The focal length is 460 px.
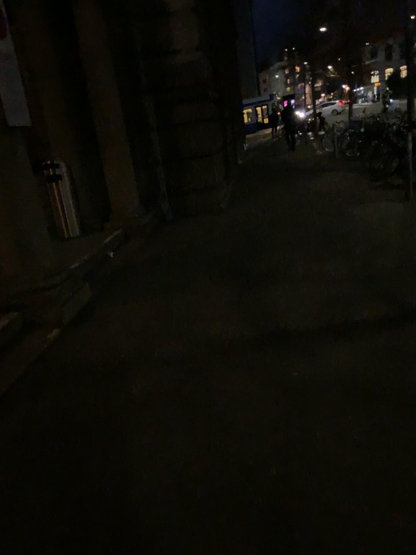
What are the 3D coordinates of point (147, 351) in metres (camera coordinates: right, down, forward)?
(-0.41, 0.54, 3.12)

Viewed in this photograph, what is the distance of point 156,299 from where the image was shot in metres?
4.02

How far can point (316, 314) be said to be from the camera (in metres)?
3.36

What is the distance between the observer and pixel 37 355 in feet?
10.6

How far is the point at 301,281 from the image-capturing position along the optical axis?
4.00 metres

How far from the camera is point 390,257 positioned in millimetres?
4250

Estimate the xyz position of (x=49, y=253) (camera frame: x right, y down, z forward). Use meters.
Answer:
(-1.32, -0.15, 3.85)

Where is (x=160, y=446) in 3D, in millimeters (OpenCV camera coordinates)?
(-221, 830, 2176)

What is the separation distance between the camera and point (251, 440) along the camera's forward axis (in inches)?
84.6

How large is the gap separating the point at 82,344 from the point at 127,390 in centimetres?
81

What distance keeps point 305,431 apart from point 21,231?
8.67ft

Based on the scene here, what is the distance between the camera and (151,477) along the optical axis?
6.54 ft

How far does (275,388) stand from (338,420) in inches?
16.7

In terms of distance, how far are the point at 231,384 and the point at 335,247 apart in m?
2.65

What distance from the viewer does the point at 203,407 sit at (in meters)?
2.44

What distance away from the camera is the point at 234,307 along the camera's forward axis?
3.64 meters

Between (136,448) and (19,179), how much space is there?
2330 mm
